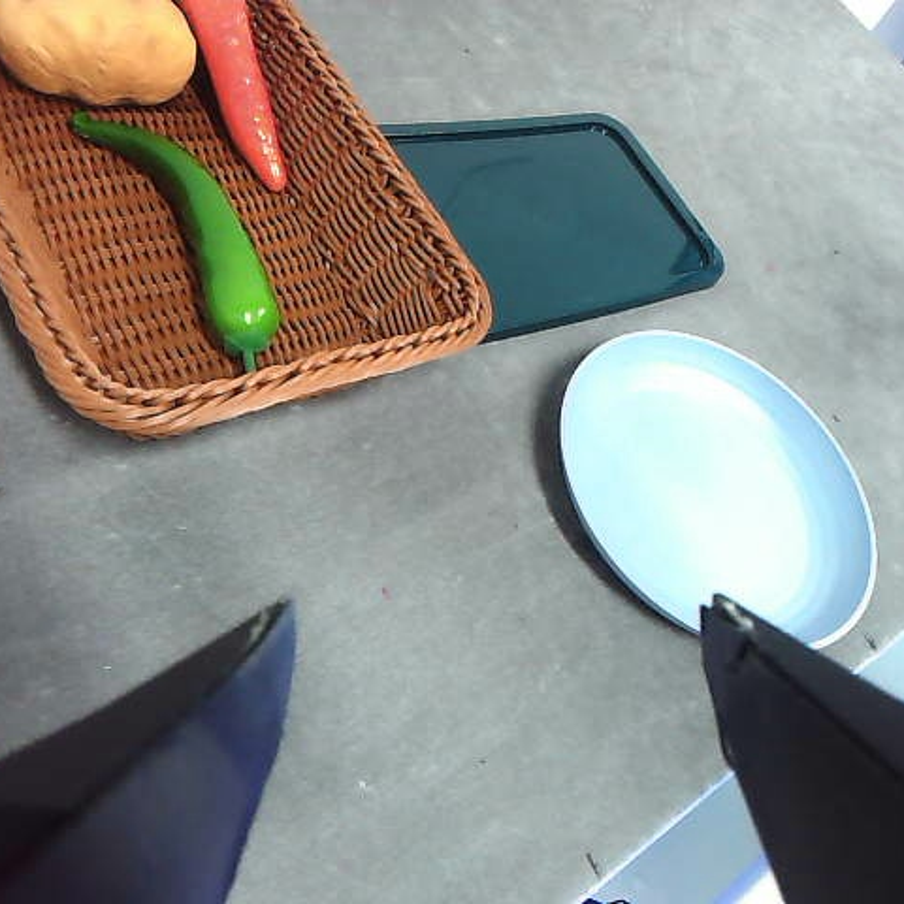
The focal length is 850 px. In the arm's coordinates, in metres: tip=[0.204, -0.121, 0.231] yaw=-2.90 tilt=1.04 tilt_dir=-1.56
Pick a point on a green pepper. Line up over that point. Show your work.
Green pepper: pixel (243, 311)
Where the gripper would land: (275, 889)
Error right in the picture ≈ -0.056 m
Error up in the picture ≈ 0.213 m
Picture right, in the arm's axes = (cos(yaw), sin(yaw)) = (cos(-2.90), sin(-2.90)) = (-0.971, -0.239)
Picture up, in the arm's axes = (-sin(yaw), cos(yaw)) = (0.239, -0.971)
Move = error right × picture right + error up × picture up = -0.056 × (-0.971, -0.239) + 0.213 × (0.239, -0.971) = (0.105, -0.193) m
Target = tip + move = (0.204, -0.121) + (0.105, -0.193) = (0.309, -0.314) m
Length of the move = √(0.105² + (-0.193)²) = 0.220 m
Lined up already (within 0.02 m)? 0.220 ≥ 0.02, so no
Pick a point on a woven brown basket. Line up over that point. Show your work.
Woven brown basket: pixel (381, 292)
Where the gripper would land: (275, 889)
Error right in the picture ≈ 0.005 m
Error up in the picture ≈ 0.267 m
Picture right, in the arm's axes = (cos(yaw), sin(yaw)) = (cos(-2.90), sin(-2.90)) = (-0.971, -0.239)
Picture up, in the arm's axes = (-sin(yaw), cos(yaw)) = (0.239, -0.971)
Move = error right × picture right + error up × picture up = 0.005 × (-0.971, -0.239) + 0.267 × (0.239, -0.971) = (0.059, -0.260) m
Target = tip + move = (0.204, -0.121) + (0.059, -0.260) = (0.263, -0.381) m
Length of the move = √(0.059² + (-0.260)²) = 0.267 m
Lined up already (within 0.02 m)? 0.267 ≥ 0.02, so no
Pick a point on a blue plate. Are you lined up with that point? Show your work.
Blue plate: pixel (710, 484)
Where the gripper would land: (275, 889)
Error right in the picture ≈ 0.212 m
Error up in the picture ≈ 0.221 m
Picture right, in the arm's axes = (cos(yaw), sin(yaw)) = (cos(-2.90), sin(-2.90)) = (-0.971, -0.239)
Picture up, in the arm's axes = (-sin(yaw), cos(yaw)) = (0.239, -0.971)
Move = error right × picture right + error up × picture up = 0.212 × (-0.971, -0.239) + 0.221 × (0.239, -0.971) = (-0.153, -0.265) m
Target = tip + move = (0.204, -0.121) + (-0.153, -0.265) = (0.051, -0.386) m
Length of the move = √((-0.153)² + (-0.265)²) = 0.306 m
Lined up (within 0.02 m)? 0.306 ≥ 0.02, so no
